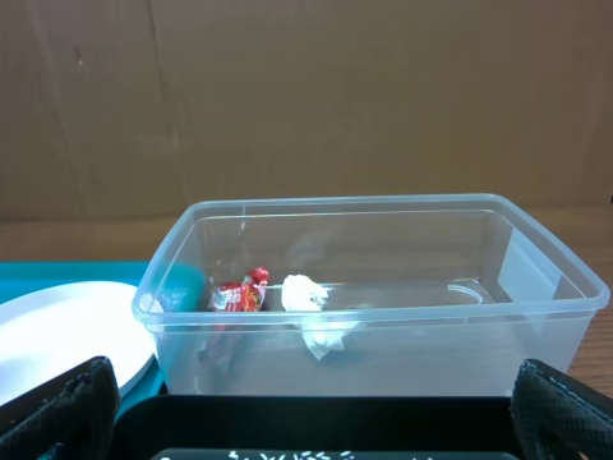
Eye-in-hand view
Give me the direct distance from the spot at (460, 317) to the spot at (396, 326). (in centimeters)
3.9

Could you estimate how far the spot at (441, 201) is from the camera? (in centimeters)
41.2

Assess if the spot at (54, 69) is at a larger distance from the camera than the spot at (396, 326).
yes

